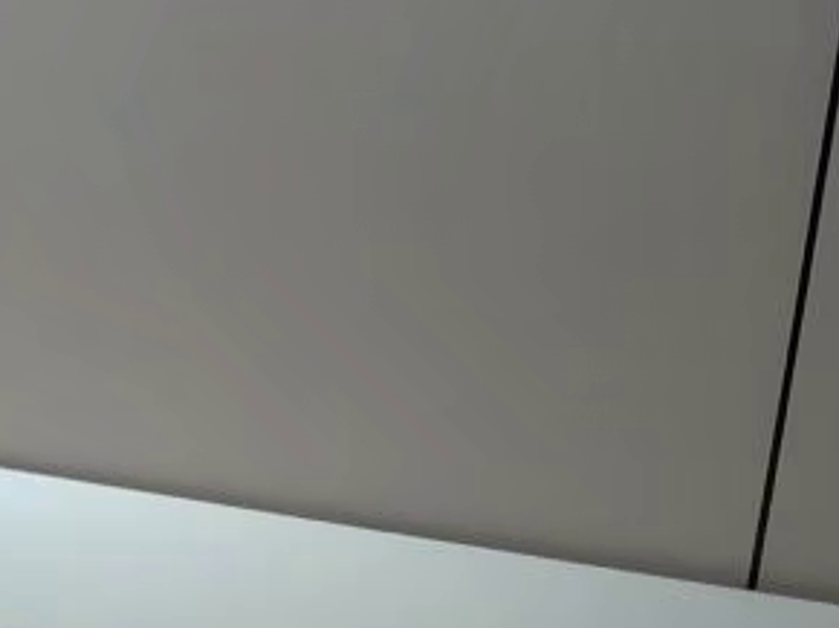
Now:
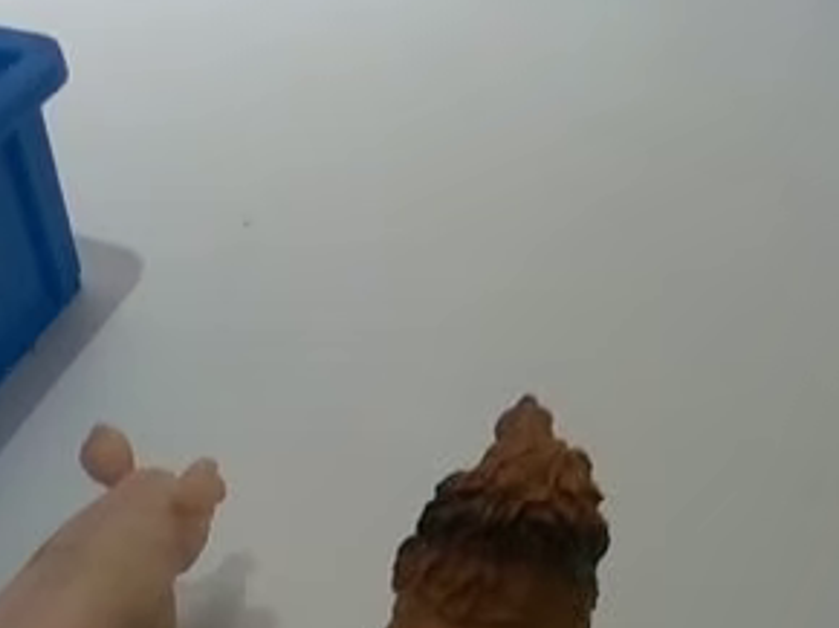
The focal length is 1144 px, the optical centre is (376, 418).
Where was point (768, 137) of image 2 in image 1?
out of view
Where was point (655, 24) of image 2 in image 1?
[599, 621]
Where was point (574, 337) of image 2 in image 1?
out of view
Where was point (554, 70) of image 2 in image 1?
out of view
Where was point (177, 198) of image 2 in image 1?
out of view
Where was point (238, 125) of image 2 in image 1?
out of view
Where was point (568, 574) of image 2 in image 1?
out of view
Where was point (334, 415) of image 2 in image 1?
out of view
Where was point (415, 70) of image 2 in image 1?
out of view
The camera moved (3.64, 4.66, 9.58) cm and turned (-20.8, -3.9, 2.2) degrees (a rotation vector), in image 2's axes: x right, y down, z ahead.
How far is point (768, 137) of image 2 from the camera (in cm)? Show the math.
Match in image 1: out of view, so can't triangulate
Estimated depth ≈ 37.7 cm
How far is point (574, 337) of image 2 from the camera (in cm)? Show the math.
Match in image 1: out of view, so can't triangulate
Estimated depth ≈ 30.9 cm
